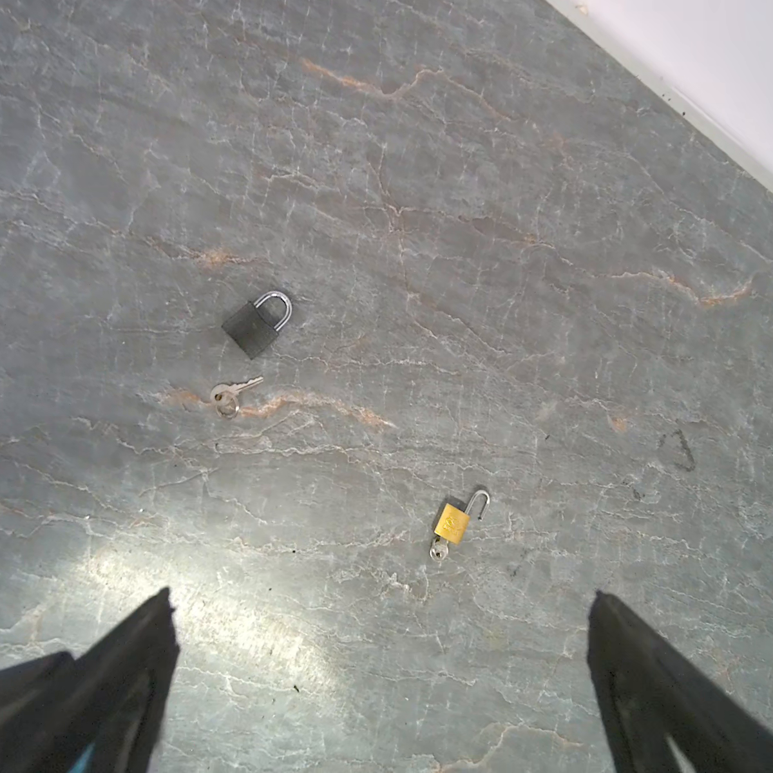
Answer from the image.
In the image, the sideways direction toward the shut black padlock at (254, 328) for the gripper is left.
If the loose key at (231, 393) were picked up and set down at the small gold padlock at (455, 523), it would have traveled across the image to the right.
Toward the loose key at (231, 393), the small gold padlock at (455, 523) must move in the image in this vertical direction: up.
Sliding the small gold padlock at (455, 523) over to the shut black padlock at (254, 328) would move it in the image in this vertical direction: up.
